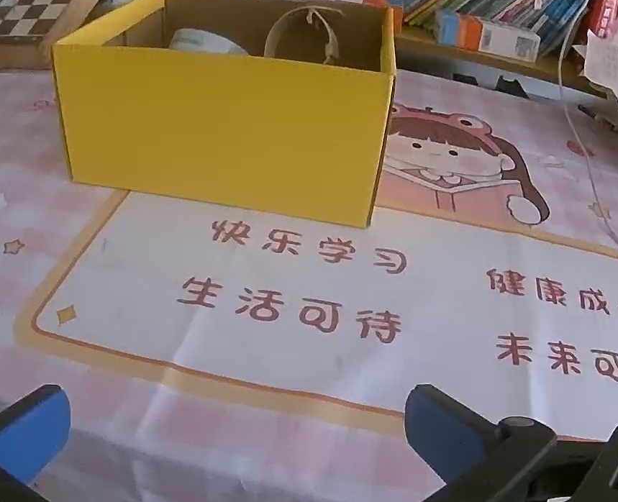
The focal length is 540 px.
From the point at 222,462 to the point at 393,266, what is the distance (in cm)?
18.1

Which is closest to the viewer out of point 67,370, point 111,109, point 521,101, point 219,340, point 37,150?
point 67,370

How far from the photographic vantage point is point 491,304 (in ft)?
1.11

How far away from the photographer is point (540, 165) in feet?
1.68

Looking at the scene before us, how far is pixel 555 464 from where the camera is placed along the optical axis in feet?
0.26

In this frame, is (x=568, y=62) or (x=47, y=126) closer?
(x=47, y=126)

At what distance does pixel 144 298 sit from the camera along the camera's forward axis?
12.20 inches

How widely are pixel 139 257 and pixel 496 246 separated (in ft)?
0.85

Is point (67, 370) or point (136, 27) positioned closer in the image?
point (67, 370)

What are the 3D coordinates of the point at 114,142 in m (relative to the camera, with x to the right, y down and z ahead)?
(-0.140, -0.081, 0.368)

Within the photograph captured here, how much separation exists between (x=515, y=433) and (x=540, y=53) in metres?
0.75

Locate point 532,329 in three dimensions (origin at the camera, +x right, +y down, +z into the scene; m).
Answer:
(0.146, 0.050, 0.326)

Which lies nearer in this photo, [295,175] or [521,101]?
[295,175]

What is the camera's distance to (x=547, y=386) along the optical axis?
0.29m

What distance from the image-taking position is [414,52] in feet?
2.25

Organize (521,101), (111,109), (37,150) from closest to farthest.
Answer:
(111,109), (37,150), (521,101)

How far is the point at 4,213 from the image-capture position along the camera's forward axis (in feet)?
1.18

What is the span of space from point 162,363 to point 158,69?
0.19 meters

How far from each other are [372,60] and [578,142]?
0.28 metres

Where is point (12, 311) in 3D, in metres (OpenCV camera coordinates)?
(-0.177, 0.037, 0.287)

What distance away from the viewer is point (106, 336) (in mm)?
284

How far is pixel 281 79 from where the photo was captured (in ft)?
1.06

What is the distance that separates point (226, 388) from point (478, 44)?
596 mm
